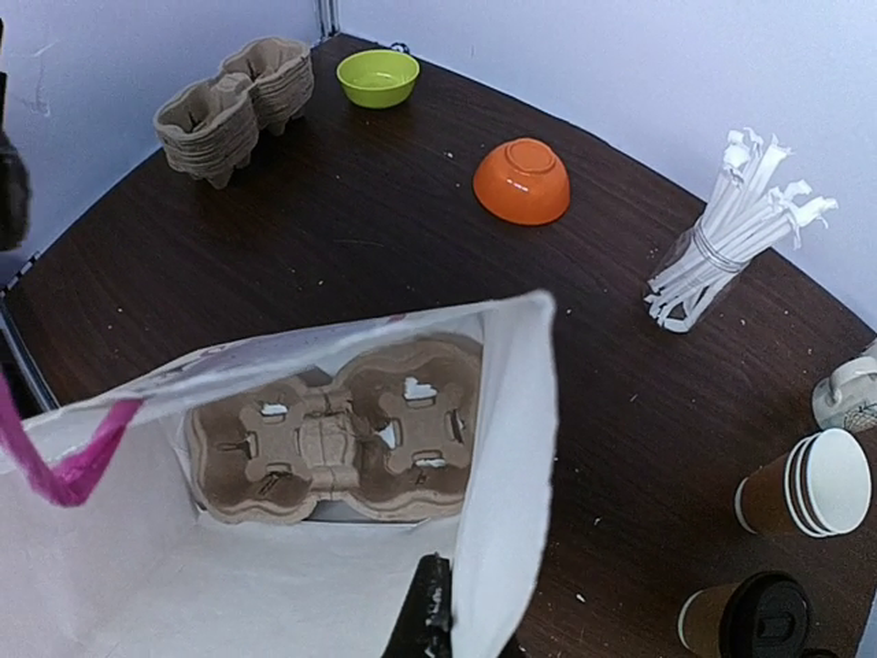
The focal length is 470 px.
Query: What's the minimum gripper opening that fits around the orange bowl at pixel 522,178?
Options: 2.2 inches | 4.3 inches | 8.3 inches
Result: 4.3 inches
Query: Compute the depth of the orange bowl at pixel 522,178 in camera coordinates.
Options: 28.0 inches | 12.9 inches | 19.0 inches
Result: 19.0 inches
Query: What is the direct line distance between the orange bowl at pixel 522,178 and the mug at pixel 844,396?
Options: 9.9 inches | 17.1 inches
Result: 17.1 inches
